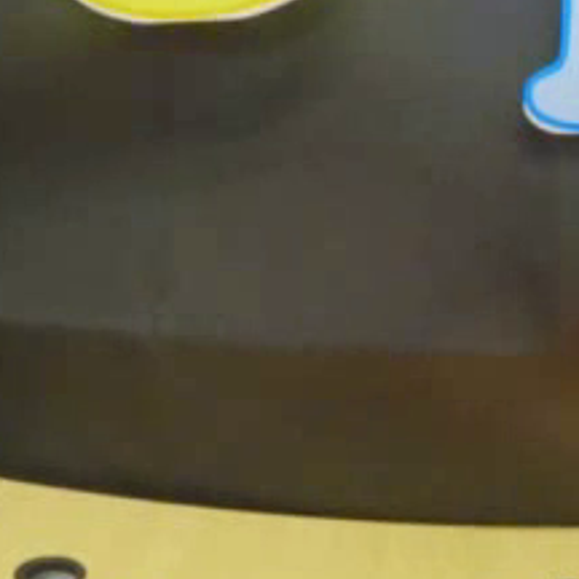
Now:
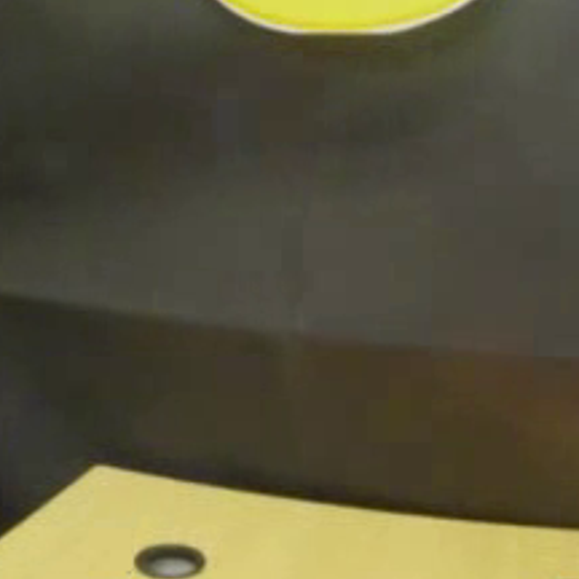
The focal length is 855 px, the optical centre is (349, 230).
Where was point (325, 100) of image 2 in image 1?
[179, 91]
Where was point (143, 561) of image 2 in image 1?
[23, 574]
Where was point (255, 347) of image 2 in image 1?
[124, 349]
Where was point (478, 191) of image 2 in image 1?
[339, 179]
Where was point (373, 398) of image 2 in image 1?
[247, 397]
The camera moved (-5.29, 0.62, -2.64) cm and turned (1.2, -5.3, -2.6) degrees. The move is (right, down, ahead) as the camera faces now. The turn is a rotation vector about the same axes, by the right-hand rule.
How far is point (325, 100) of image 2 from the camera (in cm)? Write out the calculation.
In image 1: (179, 91)
Lens distortion: too large to triangulate
Depth by eye ≈ 76.3 cm
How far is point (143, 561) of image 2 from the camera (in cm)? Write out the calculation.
In image 1: (23, 574)
Lens distortion: too large to triangulate
Depth by eye ≈ 68.0 cm
